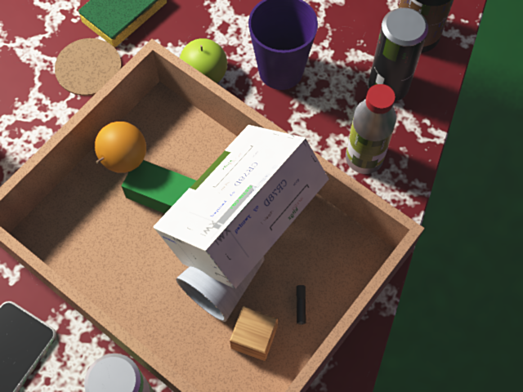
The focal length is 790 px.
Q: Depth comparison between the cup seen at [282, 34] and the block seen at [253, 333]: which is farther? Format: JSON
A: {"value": "cup"}
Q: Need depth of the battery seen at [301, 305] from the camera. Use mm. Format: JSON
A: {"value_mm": 900}
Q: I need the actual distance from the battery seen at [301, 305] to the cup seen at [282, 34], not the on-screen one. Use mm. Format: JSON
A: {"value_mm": 352}
